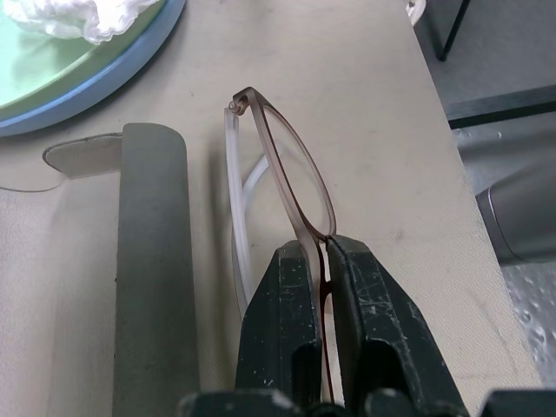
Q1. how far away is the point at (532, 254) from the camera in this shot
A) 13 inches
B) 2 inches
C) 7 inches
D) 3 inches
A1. A

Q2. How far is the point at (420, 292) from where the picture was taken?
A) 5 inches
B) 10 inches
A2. A

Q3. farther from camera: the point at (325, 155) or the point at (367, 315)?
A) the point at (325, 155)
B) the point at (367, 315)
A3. A

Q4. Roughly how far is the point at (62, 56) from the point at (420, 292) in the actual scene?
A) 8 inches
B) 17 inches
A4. A

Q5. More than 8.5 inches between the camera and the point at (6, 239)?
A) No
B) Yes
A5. A

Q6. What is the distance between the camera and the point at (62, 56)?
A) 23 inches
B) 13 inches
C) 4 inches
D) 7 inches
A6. D

